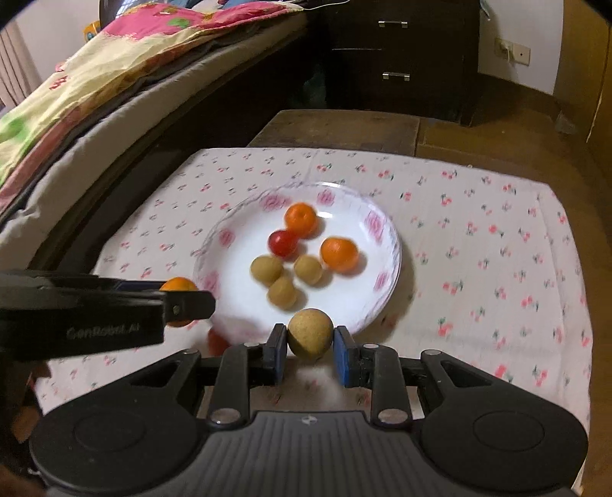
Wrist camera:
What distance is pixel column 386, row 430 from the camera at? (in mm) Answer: About 54 millimeters.
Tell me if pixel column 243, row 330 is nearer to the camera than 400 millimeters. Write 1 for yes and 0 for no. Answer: 1
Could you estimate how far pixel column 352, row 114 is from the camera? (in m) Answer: About 0.461 meters.
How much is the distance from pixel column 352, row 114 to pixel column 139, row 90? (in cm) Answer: About 38.0 centimeters.
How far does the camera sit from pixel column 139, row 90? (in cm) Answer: About 34.6 centimeters.
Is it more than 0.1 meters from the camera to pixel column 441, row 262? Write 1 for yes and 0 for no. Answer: 1
